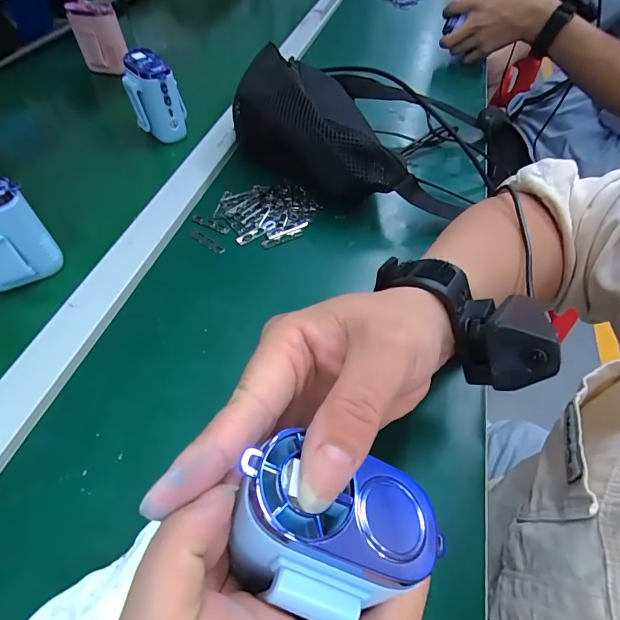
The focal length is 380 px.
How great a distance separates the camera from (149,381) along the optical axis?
278mm

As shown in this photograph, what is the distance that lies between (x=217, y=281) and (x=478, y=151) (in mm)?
346

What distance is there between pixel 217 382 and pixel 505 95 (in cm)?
201.1

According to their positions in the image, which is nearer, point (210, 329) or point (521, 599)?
point (521, 599)

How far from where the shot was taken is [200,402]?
269 mm

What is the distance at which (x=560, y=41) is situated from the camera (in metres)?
0.537

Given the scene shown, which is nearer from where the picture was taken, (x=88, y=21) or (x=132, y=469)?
(x=132, y=469)

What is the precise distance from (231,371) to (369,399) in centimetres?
17.7

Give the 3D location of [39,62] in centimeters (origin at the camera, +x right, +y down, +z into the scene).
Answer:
(-44.9, -41.1, 63.4)

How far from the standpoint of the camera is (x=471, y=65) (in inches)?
24.72

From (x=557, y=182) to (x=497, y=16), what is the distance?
0.425 meters

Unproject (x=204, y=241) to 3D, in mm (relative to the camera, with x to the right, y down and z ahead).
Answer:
(-102, -66, 368)

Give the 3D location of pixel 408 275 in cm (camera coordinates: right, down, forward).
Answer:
(5.2, -1.8, 20.2)

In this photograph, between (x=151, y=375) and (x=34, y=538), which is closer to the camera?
(x=34, y=538)

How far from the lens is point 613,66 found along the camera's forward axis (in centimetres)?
51.6

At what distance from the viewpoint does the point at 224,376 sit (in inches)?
11.16

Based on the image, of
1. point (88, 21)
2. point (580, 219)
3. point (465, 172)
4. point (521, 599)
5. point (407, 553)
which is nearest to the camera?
point (407, 553)

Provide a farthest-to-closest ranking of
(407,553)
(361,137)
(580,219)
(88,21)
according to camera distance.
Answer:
1. (88,21)
2. (361,137)
3. (580,219)
4. (407,553)

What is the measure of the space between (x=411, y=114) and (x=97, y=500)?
54.2 centimetres

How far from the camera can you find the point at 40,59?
632mm

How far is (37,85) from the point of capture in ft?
2.151

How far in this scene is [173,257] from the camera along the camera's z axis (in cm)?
35.3

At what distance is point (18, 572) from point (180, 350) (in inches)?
5.99
